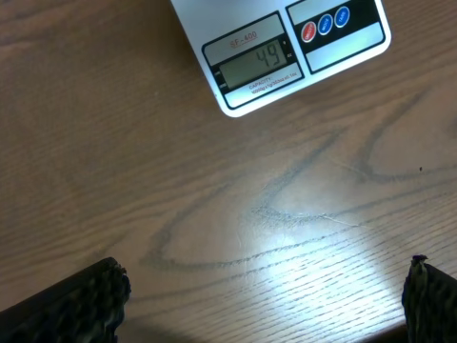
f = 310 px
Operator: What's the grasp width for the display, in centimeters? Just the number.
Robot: 2.0
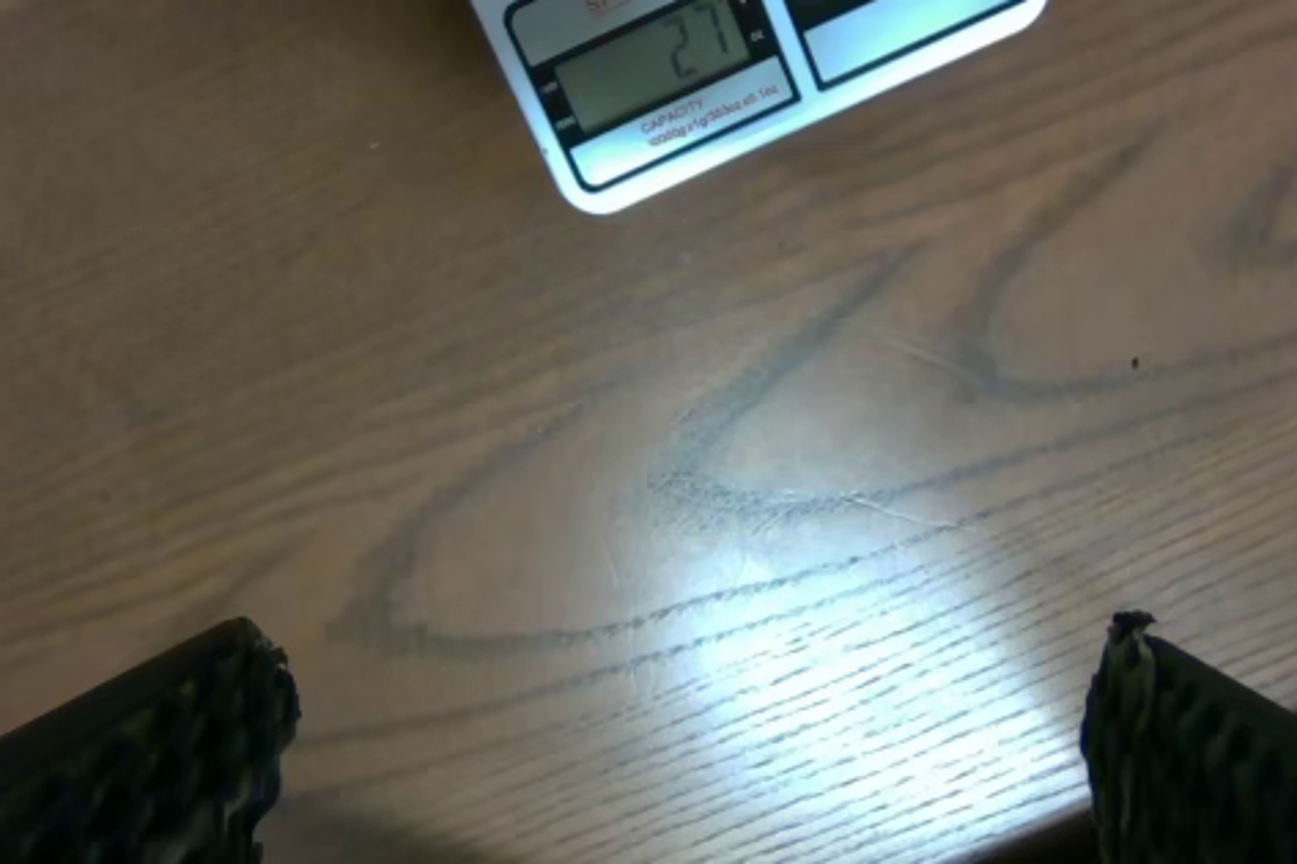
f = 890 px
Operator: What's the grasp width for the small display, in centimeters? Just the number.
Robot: 1.9
